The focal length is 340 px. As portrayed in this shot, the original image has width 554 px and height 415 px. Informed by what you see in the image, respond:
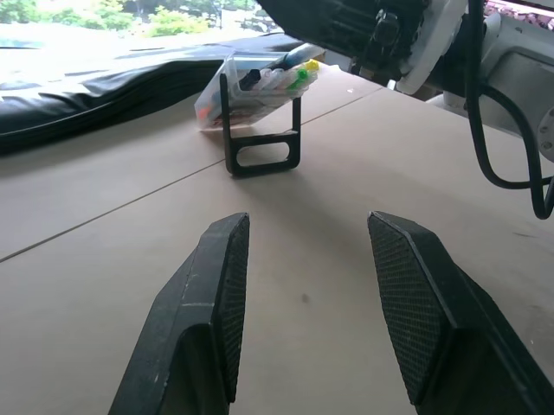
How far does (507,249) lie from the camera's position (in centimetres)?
29.8

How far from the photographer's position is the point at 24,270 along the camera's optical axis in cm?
19.7

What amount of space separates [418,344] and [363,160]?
33.3 cm

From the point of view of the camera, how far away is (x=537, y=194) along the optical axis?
232 millimetres

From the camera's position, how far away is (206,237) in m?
0.078

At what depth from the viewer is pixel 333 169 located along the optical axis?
1.173 ft

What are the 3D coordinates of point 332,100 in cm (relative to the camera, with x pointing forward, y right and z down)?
(52.7, 8.6, -16.9)

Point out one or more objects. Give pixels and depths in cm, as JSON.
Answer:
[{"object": "blue cap", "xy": [290, 59], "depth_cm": 26.7}, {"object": "pen holder", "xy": [260, 113], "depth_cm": 34.0}]

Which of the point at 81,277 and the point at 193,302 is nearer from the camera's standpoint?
the point at 193,302

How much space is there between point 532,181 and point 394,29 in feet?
0.464

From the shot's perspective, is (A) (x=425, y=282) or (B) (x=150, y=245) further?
(B) (x=150, y=245)

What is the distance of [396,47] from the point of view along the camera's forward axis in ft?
0.625

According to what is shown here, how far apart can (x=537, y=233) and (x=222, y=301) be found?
1.216 feet

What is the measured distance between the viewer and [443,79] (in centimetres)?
21.0

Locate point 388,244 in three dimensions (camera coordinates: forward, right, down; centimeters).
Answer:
(8.8, 2.8, 0.9)

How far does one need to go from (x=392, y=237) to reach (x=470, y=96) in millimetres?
157

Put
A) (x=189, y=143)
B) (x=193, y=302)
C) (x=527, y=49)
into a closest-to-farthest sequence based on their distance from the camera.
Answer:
1. (x=193, y=302)
2. (x=527, y=49)
3. (x=189, y=143)

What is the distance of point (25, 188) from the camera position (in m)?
0.252
